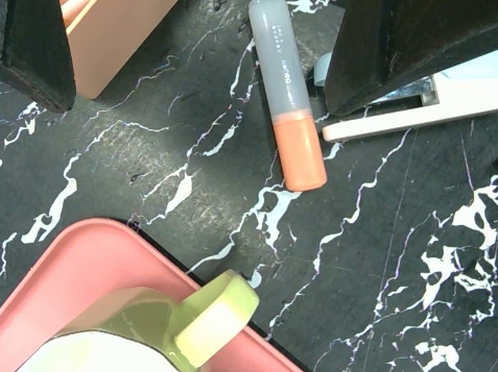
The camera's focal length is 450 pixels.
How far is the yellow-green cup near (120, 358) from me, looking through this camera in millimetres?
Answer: 167 mm from the camera.
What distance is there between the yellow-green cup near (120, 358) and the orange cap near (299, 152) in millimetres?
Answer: roughly 150 mm
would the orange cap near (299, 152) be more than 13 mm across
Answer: Yes
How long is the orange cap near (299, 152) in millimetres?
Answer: Around 40 mm long.
